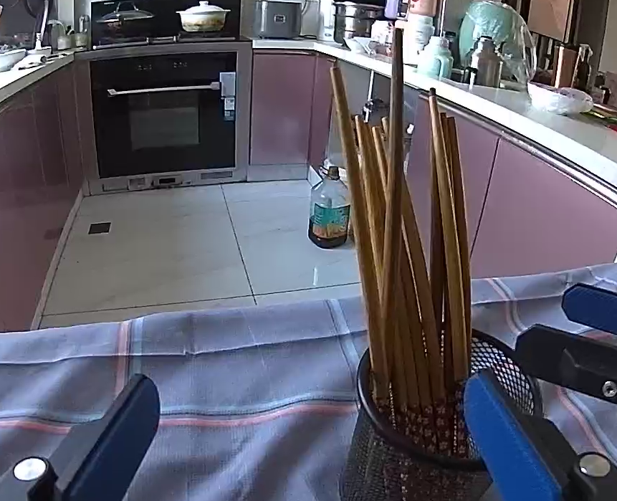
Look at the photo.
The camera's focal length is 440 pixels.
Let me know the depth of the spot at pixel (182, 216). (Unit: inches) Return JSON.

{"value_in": 81.6}

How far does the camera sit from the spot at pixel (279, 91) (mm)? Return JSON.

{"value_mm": 2235}

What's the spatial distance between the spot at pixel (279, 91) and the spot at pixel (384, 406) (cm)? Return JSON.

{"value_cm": 224.2}

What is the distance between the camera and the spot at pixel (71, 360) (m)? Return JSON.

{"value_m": 0.285}

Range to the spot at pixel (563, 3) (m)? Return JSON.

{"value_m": 2.922}

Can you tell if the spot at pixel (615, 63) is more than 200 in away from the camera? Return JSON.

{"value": false}

